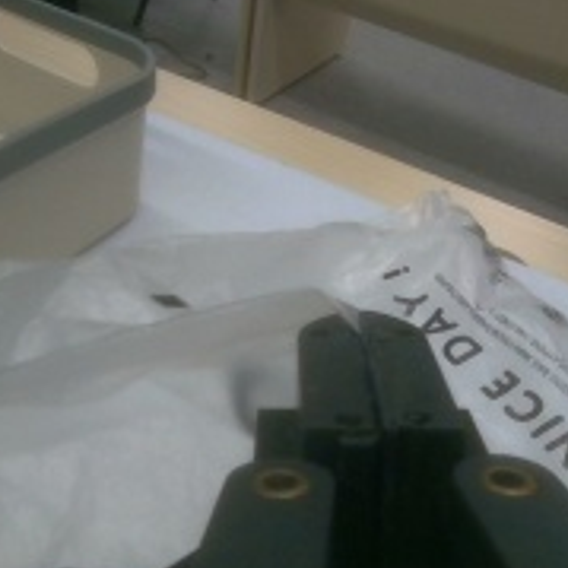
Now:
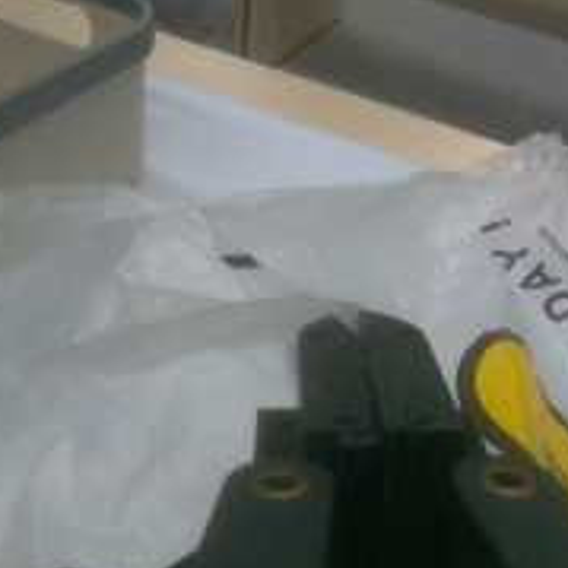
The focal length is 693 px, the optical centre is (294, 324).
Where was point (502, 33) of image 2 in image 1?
[498, 77]
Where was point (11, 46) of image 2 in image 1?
[22, 81]
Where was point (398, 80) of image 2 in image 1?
[394, 118]
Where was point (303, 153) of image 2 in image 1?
[287, 194]
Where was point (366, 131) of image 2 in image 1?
[349, 175]
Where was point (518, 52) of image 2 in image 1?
[512, 96]
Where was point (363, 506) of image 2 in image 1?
on the gripper
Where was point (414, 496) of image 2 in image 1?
on the gripper
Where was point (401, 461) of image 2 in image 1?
on the gripper
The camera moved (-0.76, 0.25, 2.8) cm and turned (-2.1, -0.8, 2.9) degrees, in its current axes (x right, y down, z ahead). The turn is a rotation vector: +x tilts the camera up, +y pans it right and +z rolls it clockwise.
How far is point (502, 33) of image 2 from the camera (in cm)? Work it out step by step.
In image 1: (498, 77)
Lens distortion: small
With the camera's turn undone = (498, 77) rotated by (2.1, 0.8, -2.9) degrees = (498, 36)
Disparity in x = 498 - 502 = -4 px, too small to triangulate
Estimated depth ≈ 236.5 cm
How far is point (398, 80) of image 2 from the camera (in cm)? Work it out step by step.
In image 1: (394, 118)
Lens distortion: small
With the camera's turn undone = (394, 118) rotated by (2.1, 0.8, -2.9) degrees = (394, 84)
Disparity in x = 394 - 398 = -4 px, too small to triangulate
Estimated depth ≈ 202.9 cm
